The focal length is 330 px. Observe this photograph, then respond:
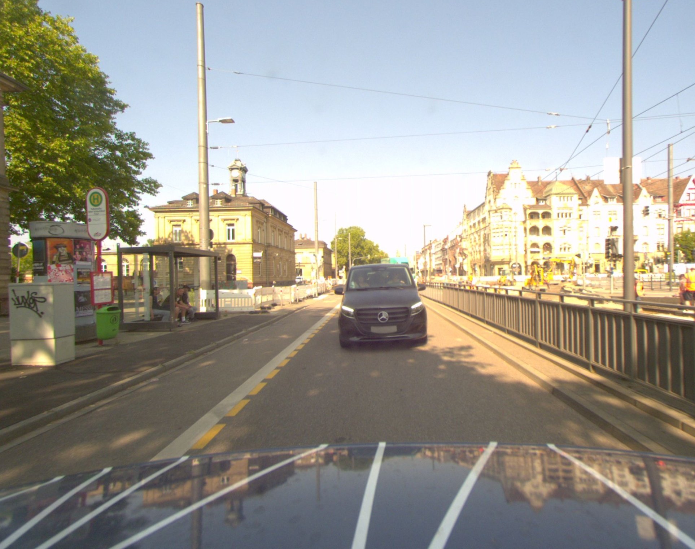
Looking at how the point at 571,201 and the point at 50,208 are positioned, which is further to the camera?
the point at 571,201

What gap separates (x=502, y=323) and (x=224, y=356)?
633cm

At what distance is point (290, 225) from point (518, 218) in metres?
46.7

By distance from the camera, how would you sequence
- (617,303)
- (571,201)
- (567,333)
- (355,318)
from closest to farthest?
(567,333), (355,318), (617,303), (571,201)

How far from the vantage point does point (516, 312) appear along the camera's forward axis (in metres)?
6.05

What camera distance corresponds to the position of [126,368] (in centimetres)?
666

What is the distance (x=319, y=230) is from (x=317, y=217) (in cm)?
173

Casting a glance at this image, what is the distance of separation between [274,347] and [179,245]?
39.8m

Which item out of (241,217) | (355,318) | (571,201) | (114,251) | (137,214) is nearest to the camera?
(355,318)

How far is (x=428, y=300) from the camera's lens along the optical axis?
58.8 ft

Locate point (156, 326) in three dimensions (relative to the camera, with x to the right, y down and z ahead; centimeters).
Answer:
(-573, 158, 1077)

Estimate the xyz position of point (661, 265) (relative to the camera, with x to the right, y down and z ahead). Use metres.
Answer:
(58.00, -1.60, 54.22)

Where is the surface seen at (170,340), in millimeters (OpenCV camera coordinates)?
(-4659, 1767, 9399)

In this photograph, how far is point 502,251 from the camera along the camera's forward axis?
66.2 metres

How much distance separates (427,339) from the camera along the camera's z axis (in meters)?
8.06

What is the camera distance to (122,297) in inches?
402

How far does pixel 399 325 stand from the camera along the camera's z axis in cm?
705

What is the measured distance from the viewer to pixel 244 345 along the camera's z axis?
905 cm

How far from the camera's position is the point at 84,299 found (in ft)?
27.6

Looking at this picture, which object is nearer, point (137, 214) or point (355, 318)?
point (355, 318)

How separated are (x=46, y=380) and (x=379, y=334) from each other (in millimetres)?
5638

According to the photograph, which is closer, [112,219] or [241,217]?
[112,219]

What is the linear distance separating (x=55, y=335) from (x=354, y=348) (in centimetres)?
526
